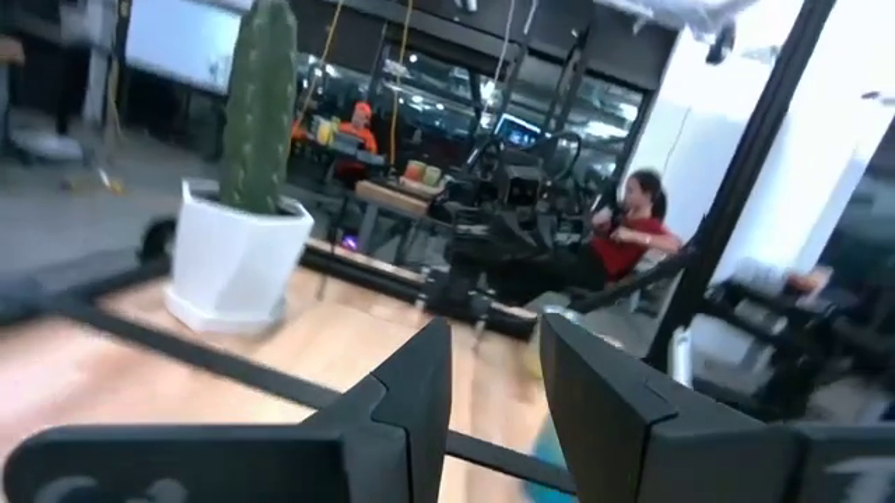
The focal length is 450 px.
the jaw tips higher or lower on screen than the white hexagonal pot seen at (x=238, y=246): lower
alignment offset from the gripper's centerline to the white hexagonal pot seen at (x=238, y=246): left by 0.228 metres / down by 0.092 metres
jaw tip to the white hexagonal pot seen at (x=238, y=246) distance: 0.417 metres
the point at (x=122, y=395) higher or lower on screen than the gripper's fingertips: lower
